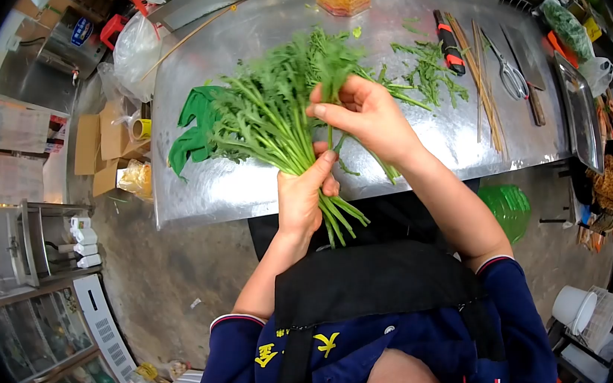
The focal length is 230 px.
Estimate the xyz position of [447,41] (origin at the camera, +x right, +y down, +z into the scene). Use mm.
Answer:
(331, -356, 377)

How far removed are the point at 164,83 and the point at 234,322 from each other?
597 mm

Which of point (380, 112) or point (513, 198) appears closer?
point (380, 112)

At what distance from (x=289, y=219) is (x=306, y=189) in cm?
4.0

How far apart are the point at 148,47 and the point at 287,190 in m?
0.673

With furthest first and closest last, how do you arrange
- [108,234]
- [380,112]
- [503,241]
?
[108,234] > [503,241] > [380,112]

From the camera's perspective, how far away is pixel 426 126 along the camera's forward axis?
388 mm

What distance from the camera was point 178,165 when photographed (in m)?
0.456

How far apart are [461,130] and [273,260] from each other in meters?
0.428

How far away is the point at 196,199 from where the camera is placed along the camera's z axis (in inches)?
17.69

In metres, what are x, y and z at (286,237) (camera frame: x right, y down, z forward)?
(-0.025, 0.057, 0.278)

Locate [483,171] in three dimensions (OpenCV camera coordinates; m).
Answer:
(0.372, -0.044, 0.377)

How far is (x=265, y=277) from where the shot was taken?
30.0 cm

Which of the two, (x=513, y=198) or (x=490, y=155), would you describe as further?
(x=513, y=198)

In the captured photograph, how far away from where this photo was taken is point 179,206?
45.4 cm

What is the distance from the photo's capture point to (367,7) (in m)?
0.417

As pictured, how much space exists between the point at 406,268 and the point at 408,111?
307 mm

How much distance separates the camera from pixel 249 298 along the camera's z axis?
1.016 ft

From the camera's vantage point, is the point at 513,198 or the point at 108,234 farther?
the point at 108,234

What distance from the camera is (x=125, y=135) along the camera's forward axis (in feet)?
3.414

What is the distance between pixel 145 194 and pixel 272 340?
2.542ft

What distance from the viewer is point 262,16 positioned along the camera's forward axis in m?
0.447

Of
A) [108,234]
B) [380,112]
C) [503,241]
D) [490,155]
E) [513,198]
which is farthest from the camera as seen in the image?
[108,234]
